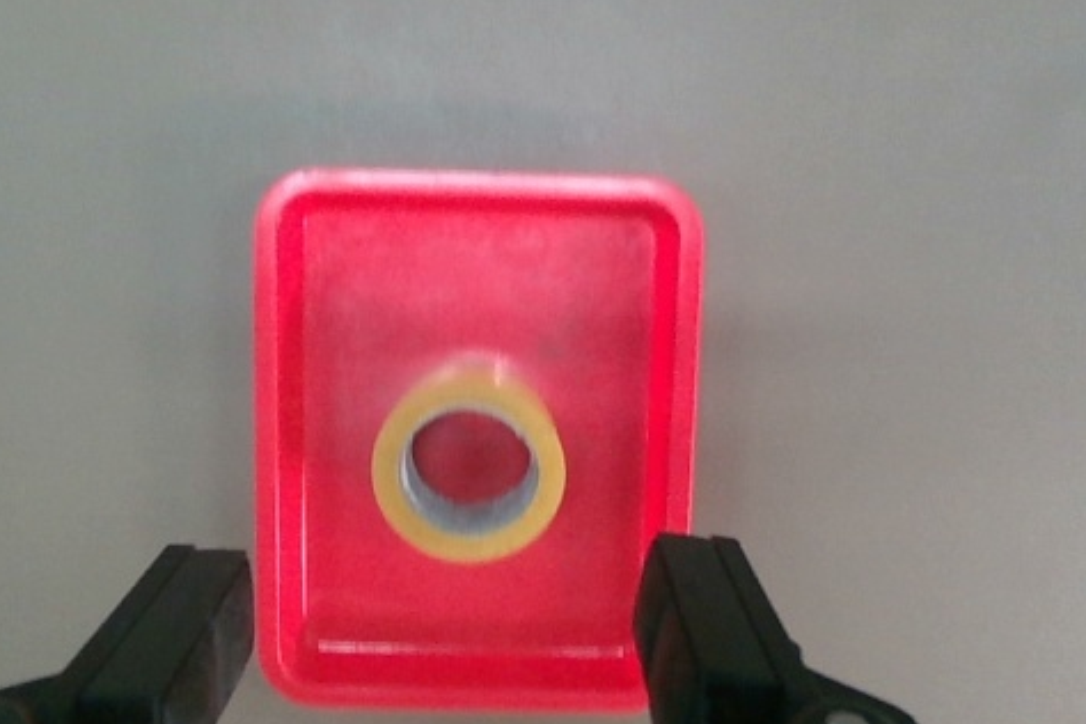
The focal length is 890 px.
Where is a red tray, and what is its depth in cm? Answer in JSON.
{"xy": [413, 287], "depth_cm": 55.4}
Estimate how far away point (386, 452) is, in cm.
53.1
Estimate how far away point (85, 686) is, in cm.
14.5
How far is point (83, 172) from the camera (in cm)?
54.7
